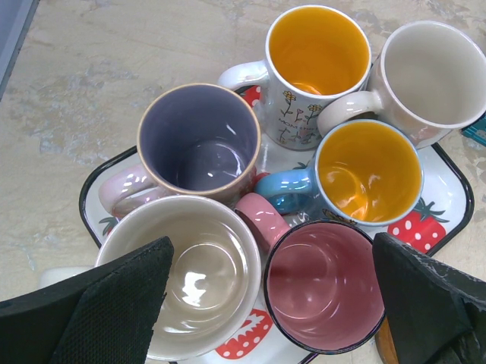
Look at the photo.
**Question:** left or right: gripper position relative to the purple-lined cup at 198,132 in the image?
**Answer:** right

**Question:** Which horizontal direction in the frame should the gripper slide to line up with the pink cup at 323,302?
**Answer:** right

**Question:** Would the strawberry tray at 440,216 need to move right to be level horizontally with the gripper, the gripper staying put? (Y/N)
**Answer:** N

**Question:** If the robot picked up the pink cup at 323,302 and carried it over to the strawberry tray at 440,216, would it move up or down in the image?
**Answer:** up

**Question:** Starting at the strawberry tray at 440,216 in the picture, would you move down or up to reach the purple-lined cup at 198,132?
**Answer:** up

